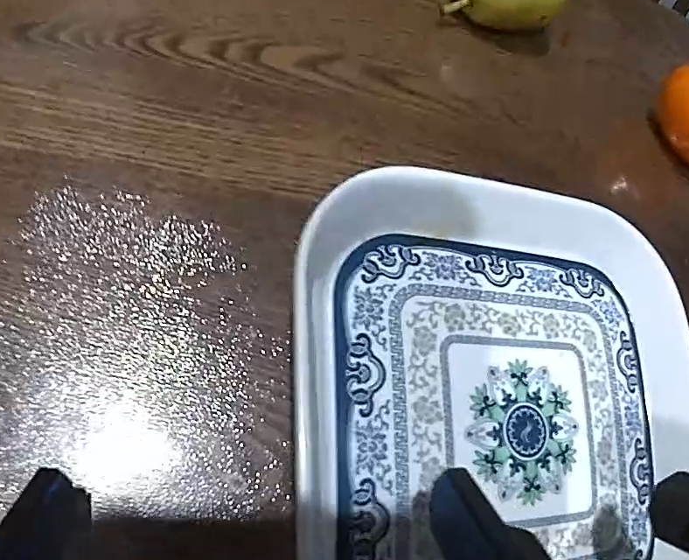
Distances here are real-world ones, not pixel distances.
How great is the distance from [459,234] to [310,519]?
10.2cm

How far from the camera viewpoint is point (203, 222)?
0.17 metres

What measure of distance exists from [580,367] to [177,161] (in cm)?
15.3

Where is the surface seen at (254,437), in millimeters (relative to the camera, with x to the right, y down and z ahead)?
(-25, 44, 144)

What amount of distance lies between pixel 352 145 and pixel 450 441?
114 millimetres

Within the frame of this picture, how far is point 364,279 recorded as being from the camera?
15.7 centimetres

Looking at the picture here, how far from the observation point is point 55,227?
153mm

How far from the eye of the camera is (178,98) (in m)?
0.19

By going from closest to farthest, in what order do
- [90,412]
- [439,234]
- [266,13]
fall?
[90,412]
[439,234]
[266,13]

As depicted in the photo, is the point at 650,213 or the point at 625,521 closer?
the point at 625,521

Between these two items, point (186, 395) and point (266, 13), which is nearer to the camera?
point (186, 395)

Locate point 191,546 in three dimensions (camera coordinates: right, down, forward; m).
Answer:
(-0.039, 0.070, 0.125)

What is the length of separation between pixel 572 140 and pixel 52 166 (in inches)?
9.10

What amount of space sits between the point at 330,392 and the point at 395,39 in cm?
17.9

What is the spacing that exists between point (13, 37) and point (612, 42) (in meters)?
0.36

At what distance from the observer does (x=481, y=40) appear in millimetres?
262

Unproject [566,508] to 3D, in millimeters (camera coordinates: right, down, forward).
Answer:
(71, 67, 145)

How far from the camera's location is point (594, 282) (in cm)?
18.5

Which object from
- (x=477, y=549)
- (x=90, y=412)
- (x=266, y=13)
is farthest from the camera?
(x=266, y=13)

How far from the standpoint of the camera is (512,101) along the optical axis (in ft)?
0.80

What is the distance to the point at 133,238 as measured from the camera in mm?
159

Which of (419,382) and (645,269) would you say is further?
(645,269)

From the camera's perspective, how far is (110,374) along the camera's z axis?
13.9cm
